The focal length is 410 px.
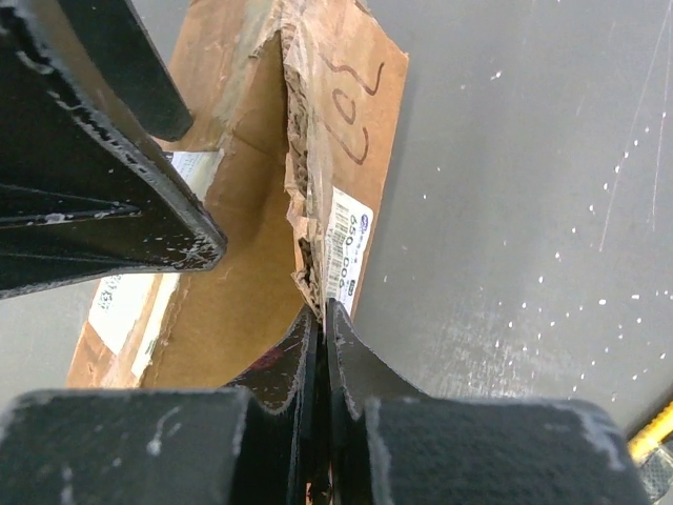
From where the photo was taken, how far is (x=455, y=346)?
20.8 centimetres

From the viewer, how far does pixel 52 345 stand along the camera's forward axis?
22.9 cm

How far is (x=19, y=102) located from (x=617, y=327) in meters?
0.24

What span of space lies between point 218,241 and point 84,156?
4.5 cm

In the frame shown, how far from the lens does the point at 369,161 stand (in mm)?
169

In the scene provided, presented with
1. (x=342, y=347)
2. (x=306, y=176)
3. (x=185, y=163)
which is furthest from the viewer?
(x=185, y=163)

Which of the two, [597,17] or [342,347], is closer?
[342,347]

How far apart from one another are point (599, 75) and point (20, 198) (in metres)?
0.26

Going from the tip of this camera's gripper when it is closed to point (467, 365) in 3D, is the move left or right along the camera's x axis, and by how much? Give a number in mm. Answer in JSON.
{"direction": "right", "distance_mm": 69}

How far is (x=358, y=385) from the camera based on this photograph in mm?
79

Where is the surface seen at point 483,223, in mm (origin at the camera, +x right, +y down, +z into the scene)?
(76, -17, 213)

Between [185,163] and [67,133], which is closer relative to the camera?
[67,133]

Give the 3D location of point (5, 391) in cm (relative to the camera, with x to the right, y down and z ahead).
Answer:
(-18.6, 7.6, 22.9)

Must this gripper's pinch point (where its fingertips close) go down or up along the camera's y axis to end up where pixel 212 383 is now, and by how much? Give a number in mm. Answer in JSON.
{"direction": "down", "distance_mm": 26}

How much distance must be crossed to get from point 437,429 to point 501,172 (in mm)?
208

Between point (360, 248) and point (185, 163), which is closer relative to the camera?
point (185, 163)

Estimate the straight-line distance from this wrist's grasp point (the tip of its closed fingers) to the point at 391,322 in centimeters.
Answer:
7.2

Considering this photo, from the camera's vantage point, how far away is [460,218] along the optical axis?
215 mm

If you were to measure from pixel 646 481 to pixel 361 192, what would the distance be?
18.0 centimetres

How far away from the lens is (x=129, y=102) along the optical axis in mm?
144

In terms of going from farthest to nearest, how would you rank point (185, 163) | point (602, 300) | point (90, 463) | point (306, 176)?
point (602, 300) → point (185, 163) → point (306, 176) → point (90, 463)

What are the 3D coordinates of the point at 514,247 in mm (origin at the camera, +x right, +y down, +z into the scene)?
(91, -4, 210)

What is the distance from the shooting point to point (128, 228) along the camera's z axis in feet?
0.33

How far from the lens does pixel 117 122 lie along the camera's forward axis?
0.235 ft

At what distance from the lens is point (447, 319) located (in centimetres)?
21.0

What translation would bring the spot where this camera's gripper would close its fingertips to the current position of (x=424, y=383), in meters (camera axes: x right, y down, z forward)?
(0.048, 0.044, 0.058)
